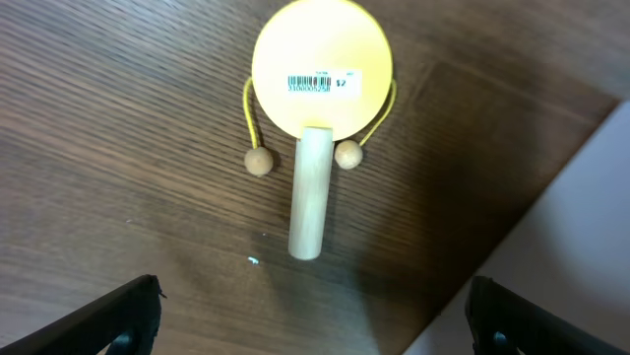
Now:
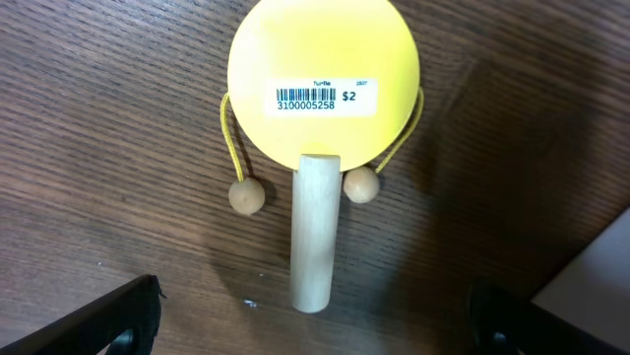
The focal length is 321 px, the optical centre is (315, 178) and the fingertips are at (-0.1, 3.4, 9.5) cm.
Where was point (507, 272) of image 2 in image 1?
[465, 237]
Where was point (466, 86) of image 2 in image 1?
[427, 81]
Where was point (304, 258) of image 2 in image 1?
[302, 211]
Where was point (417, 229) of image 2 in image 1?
[392, 196]
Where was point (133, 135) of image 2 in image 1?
[171, 110]
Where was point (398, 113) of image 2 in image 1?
[376, 98]
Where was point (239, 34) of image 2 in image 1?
[262, 35]
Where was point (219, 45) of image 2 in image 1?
[245, 43]
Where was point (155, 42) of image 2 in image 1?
[196, 38]
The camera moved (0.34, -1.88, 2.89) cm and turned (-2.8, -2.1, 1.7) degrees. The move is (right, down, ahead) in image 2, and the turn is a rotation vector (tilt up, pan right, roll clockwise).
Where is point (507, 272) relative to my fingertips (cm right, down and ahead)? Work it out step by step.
Same point in image 1: (465, 237)
Lens distortion: small
With the camera's turn undone = (465, 237) rotated by (2.8, 2.1, -1.7) degrees = (480, 217)
Shift in y = 217 − 272 = -55 px
Pixels from centre = 217 − 178 = 39 px
Depth = (focal length × move down − pixels from centre × move ahead) / shift = (321 × (-1.88) − 39 × 2.89) / (-55) = (-603.48 − 112.71) / (-55) = -716.19 / (-55) = 13.0 cm
Right of the camera ≈ 7.9 cm
Down from the camera ≈ 3.9 cm
Offset = (right, down, depth) − fingertips = (7.9, 3.9, 13.0) − (-0.1, 3.4, 9.5) = (8.0, 0.5, 3.5) cm
Between the fingers? no
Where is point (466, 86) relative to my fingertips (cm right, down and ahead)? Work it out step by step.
Same point in image 1: (427, 81)
Lens distortion: small
With the camera's turn undone = (427, 81) rotated by (2.8, 2.1, -1.7) degrees = (439, 59)
Shift in x = 439 − 466 = -27 px
Pixels from centre = 439 − 315 = 124 px
Depth = (focal length × move right − pixels from centre × move ahead) / shift = (321 × 0.34 − 124 × 2.89) / (-27) = (109.14 − 358.36) / (-27) = -249.22 / (-27) = 9.2 cm
Right of the camera = (x − centre x) × depth / focal length = (466 − 315) × 9.2 / 321 = 4.3 cm
Down from the camera = (y − centre y) × depth / focal length = (86 − 178) × 9.2 / 321 = -2.6 cm
Offset = (right, down, depth) − fingertips = (4.3, -2.6, 9.2) − (-0.1, 3.4, 9.5) = (4.4, -6.0, -0.3) cm
Between the fingers? no
